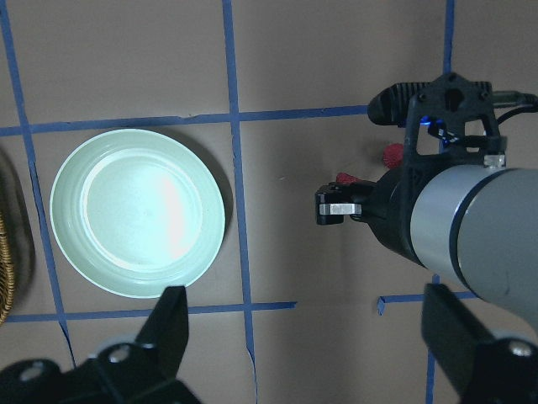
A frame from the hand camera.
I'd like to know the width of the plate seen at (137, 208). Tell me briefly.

From the image, the width of the plate seen at (137, 208) is estimated at 8 in.

